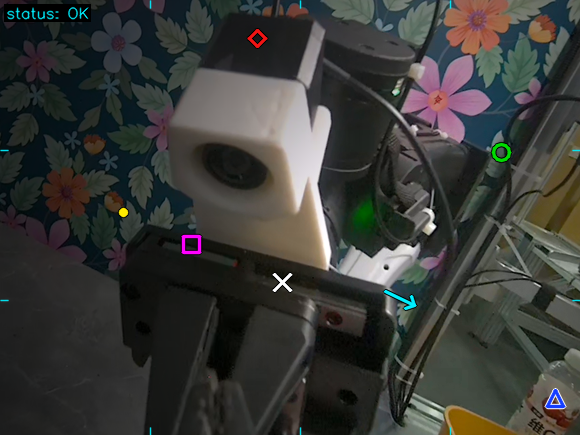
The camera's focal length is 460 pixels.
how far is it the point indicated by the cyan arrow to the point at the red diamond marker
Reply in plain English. The vector from the point indicated by the cyan arrow to the point at the red diamond marker has a length of 729 millimetres.
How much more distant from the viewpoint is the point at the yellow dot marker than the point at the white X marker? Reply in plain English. From the viewpoint, the point at the yellow dot marker is farther than the point at the white X marker by approximately 597 millimetres.
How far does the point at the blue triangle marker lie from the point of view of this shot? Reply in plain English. The distance between the lens and the point at the blue triangle marker is 851 millimetres.
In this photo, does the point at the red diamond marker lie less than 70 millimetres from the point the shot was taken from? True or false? false
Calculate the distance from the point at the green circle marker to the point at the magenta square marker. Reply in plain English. A string stretched from the point at the green circle marker to the point at the magenta square marker would measure 650 millimetres.
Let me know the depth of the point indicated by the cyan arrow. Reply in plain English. Along the camera's viewing axis, the point indicated by the cyan arrow is 799 millimetres out.
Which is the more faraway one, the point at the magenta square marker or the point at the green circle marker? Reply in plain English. Between the point at the magenta square marker and the point at the green circle marker, the more distant from the lens is the point at the green circle marker.
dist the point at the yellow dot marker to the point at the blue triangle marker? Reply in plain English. Between the point at the yellow dot marker and the point at the blue triangle marker, the distance is 765 millimetres.
